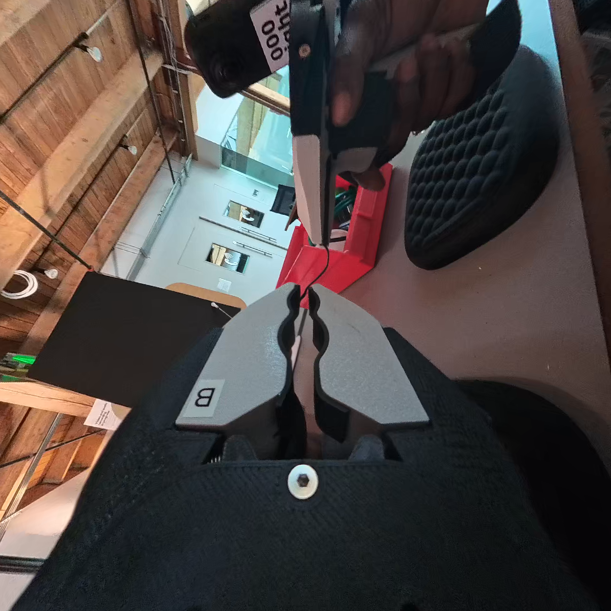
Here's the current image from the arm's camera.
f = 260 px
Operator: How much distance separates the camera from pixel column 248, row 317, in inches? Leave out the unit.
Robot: 4.0
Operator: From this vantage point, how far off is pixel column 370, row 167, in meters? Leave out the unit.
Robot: 0.169
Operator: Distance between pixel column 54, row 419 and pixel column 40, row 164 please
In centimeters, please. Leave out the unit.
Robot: 326.2
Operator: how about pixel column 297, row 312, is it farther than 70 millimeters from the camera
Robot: Yes
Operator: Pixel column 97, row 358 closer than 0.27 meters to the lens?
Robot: No
